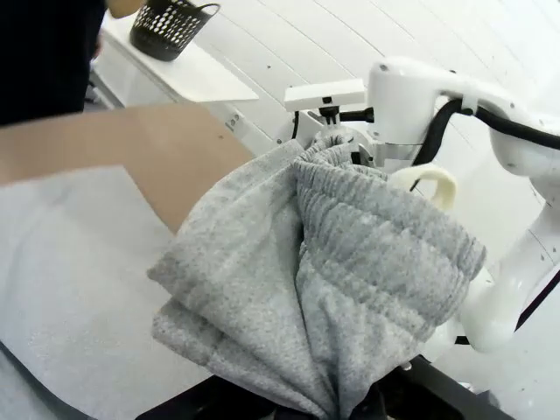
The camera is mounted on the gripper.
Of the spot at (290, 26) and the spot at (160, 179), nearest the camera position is the spot at (160, 179).
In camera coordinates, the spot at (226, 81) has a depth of 112.7 cm.
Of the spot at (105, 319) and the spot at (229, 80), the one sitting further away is the spot at (229, 80).
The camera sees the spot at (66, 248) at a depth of 29.6 cm.
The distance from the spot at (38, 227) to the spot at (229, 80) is 104.3 cm.
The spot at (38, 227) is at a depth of 28.4 cm.
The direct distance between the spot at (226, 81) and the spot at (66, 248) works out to 99.4 cm.
